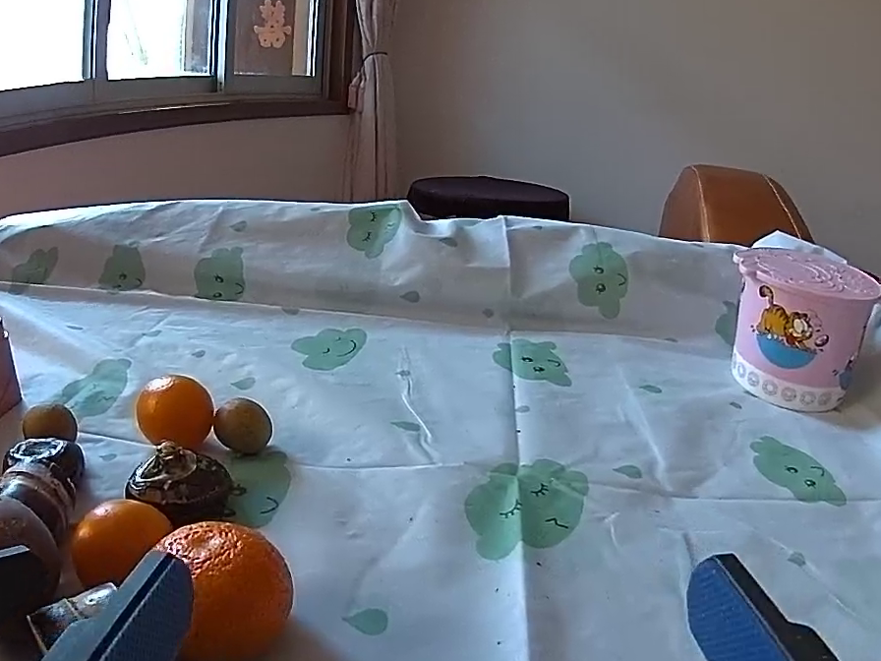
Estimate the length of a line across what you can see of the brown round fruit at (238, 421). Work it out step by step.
Real span ≈ 2.7 cm
Opposite edges: (222, 405), (265, 448)
Span in pixels = sqrt((265 - 222)^2 + (448 - 405)^2) = 61 px
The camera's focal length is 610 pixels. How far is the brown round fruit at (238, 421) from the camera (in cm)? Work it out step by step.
Depth = focal length * real span / span in pixels = 610 * 2.7 / 61 = 27.0 cm
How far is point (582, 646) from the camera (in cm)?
17.4
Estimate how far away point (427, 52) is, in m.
2.339
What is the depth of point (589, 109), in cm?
223.4
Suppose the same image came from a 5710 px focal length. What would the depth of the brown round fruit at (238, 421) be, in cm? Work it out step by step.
Depth = focal length * real span / span in pixels = 5710 * 2.7 / 61 = 252.7 cm
